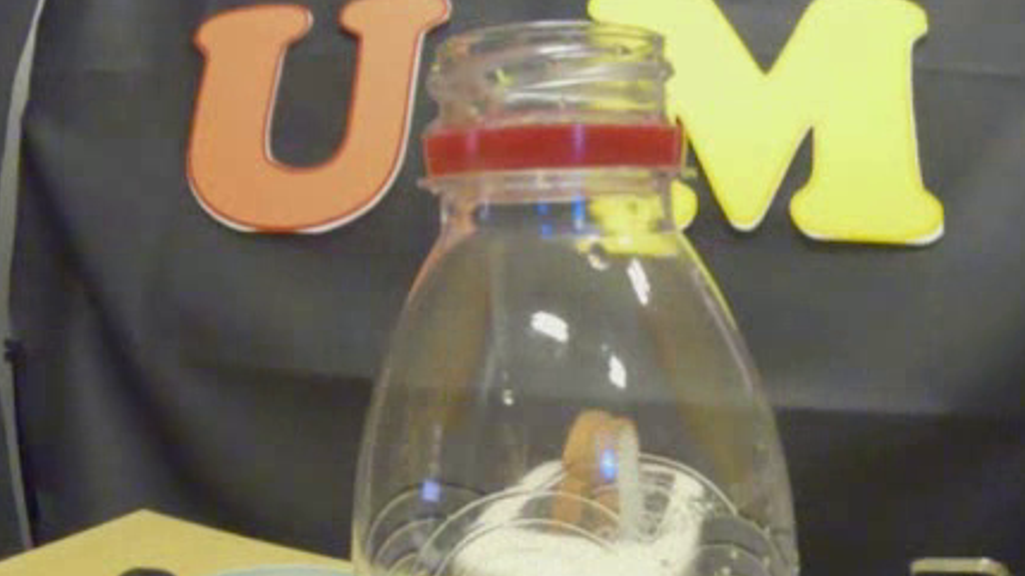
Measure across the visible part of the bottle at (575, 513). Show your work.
Physical size ≈ 5.8 cm
Edges: (353, 541), (787, 487)
Apparent size = √((787 - 353)² + (541 - 487)²) = 437 px
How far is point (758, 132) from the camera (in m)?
0.708
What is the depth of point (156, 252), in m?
0.844
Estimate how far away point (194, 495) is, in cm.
84.0
